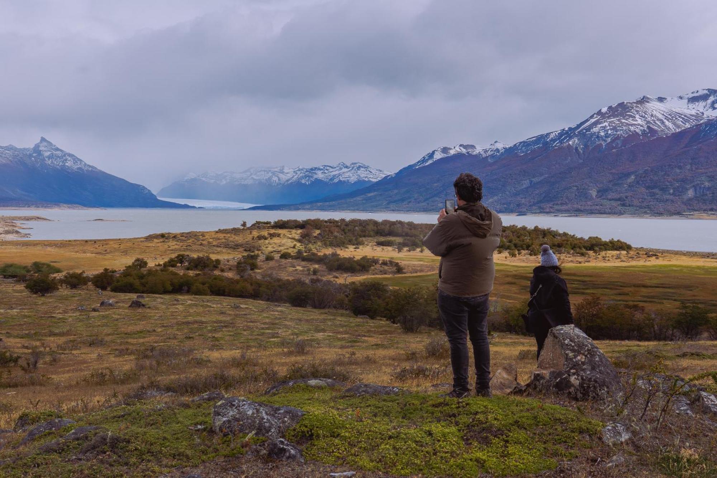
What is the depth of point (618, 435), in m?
3.96
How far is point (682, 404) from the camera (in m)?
5.14
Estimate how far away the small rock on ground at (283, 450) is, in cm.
371.3
